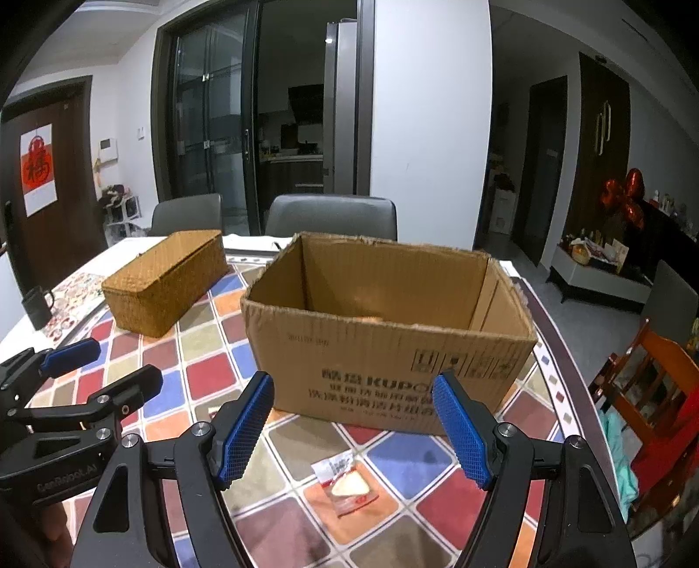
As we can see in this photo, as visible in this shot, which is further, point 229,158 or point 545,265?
point 545,265

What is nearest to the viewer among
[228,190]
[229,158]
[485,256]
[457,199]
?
[485,256]

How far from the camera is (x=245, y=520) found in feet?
0.55

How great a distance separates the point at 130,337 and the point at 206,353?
0.18 meters

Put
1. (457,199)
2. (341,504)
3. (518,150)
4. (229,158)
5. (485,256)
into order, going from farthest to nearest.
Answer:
(518,150)
(229,158)
(457,199)
(485,256)
(341,504)

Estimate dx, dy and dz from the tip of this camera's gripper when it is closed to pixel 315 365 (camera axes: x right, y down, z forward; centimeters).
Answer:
(-3.2, 1.5, 8.2)

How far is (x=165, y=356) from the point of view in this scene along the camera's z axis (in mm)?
329

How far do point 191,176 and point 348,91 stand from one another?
1.22m

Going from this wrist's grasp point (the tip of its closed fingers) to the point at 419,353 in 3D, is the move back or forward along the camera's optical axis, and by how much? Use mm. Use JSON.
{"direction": "forward", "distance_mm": 53}

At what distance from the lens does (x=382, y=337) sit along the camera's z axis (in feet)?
0.59

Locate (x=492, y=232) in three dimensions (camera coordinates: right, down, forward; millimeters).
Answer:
(1818, -900, 3118)

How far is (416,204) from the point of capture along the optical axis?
1.30m

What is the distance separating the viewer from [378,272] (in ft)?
1.03

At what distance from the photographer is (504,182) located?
286.0 centimetres

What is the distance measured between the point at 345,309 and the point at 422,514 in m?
0.26

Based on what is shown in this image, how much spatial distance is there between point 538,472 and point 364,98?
1433 millimetres

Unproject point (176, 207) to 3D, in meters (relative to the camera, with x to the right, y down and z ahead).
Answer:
(-0.675, -0.357, 0.822)

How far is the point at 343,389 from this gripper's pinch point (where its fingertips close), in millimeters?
104

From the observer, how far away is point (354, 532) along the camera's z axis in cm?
16.9

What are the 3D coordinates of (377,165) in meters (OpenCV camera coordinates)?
(0.118, -0.680, 1.230)

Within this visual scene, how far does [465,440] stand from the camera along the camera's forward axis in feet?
0.26

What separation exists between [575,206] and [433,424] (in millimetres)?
2487

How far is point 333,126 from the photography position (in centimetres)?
135.4

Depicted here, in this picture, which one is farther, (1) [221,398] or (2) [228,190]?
(2) [228,190]

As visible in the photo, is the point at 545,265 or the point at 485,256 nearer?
the point at 485,256

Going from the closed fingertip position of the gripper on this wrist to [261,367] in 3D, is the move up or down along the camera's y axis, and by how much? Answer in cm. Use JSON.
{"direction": "down", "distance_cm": 2.4}

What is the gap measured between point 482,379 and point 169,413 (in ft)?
1.11
